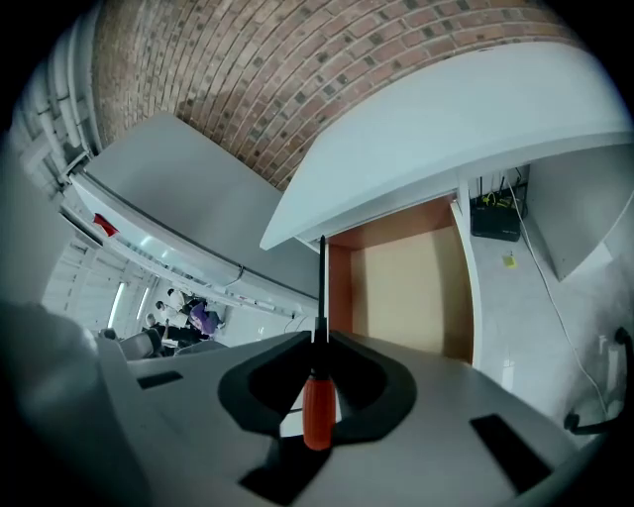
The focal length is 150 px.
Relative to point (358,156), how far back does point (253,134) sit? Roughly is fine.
Along the optical axis, point (253,134) is offset behind point (358,156) by 38 cm.
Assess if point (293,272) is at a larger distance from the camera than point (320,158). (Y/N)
Y
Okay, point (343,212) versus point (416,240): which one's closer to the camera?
Of the two, point (343,212) and point (416,240), the one nearest the camera is point (343,212).
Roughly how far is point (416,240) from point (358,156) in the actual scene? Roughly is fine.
In the real scene, point (416,240) and point (358,156) are separated by 23 cm, point to point.
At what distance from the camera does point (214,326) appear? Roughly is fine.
From the look of it, point (214,326) is 233 cm from the camera.
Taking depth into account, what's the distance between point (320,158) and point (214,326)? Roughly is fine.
distance from point (320,158) to point (214,326) is roughly 321 cm
